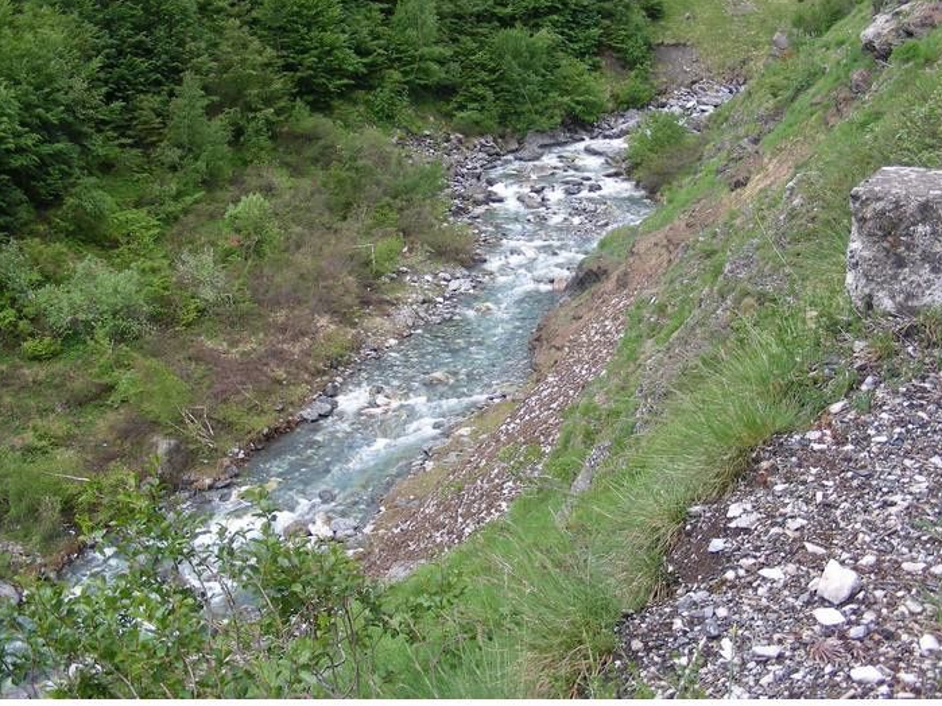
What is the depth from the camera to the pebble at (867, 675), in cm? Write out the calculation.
Edges: (849, 675), (886, 675)
Real size across the view: about 19.9 cm
Size in pixels = 886 - 849 = 37 px
Focal length: about 830 px
Depth = focal length * real size / size in pixels = 830 * 19.9 / 37 = 446.4 cm
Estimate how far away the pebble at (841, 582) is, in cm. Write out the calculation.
Edges: (823, 570), (859, 589)
Real size across the view: about 24.5 cm
Size in pixels = sqrt((859 - 823)^2 + (589 - 570)^2) = 41 px
Depth = focal length * real size / size in pixels = 830 * 24.5 / 41 = 496.0 cm
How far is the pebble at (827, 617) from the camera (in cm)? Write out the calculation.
Edges: (814, 617), (844, 617)
Real size across the view: about 18.1 cm
Size in pixels = 844 - 814 = 30 px
Depth = focal length * real size / size in pixels = 830 * 18.1 / 30 = 500.8 cm
